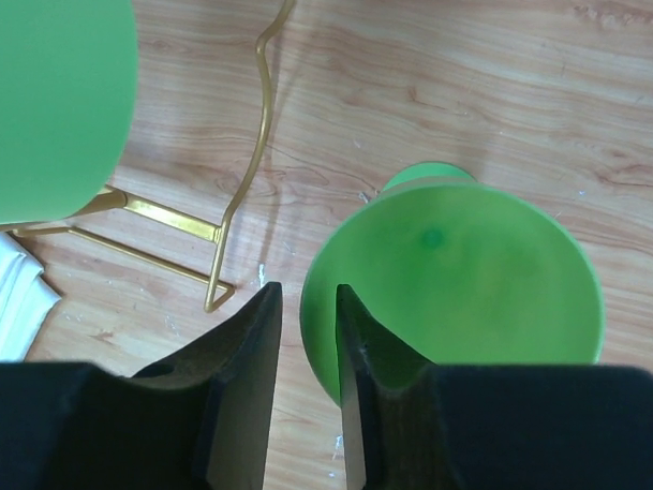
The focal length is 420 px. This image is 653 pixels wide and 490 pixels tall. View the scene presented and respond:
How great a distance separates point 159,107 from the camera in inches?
11.60

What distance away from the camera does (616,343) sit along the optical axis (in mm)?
269

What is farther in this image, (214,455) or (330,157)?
(330,157)

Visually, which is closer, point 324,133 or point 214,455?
point 214,455

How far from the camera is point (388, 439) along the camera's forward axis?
5.2 cm

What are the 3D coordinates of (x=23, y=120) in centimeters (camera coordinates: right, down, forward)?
(-5.8, -2.4, 7.8)

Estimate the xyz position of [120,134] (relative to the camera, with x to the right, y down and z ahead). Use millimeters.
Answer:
(-49, -26, 98)

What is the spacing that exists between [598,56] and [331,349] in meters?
0.23

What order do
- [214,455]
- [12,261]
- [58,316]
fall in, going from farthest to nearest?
[58,316], [12,261], [214,455]

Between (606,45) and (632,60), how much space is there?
0.054ft

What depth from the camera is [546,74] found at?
0.787 feet

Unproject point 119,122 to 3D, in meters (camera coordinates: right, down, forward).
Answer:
(-0.048, -0.029, 0.096)

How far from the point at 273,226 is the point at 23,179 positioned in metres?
0.21

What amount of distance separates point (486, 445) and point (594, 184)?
0.886ft

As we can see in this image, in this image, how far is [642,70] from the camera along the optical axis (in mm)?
230

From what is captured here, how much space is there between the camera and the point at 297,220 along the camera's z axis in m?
0.29

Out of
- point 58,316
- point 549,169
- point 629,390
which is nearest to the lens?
point 629,390

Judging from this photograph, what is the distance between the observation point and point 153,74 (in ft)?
0.95

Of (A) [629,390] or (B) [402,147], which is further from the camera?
(B) [402,147]

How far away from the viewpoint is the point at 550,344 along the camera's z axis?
0.13m

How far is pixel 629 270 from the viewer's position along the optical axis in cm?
25.6

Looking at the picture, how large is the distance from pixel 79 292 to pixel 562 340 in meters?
0.36

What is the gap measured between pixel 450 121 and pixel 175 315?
0.825 feet
